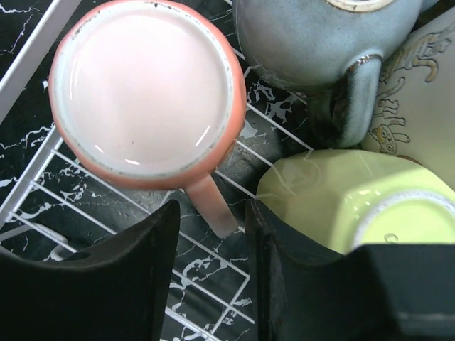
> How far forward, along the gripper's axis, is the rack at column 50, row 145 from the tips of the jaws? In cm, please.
Looks like 5.5 centimetres.
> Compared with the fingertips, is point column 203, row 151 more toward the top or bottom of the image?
Point column 203, row 151 is closer to the top edge than the fingertips.
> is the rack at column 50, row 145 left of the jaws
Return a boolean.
True
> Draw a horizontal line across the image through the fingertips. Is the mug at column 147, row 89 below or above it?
The mug at column 147, row 89 appears above the fingertips in the image.
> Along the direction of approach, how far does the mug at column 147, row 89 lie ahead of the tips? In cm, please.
That'd be 1.4 centimetres.
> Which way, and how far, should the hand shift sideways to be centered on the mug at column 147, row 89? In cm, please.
Close to 2.4 centimetres left.
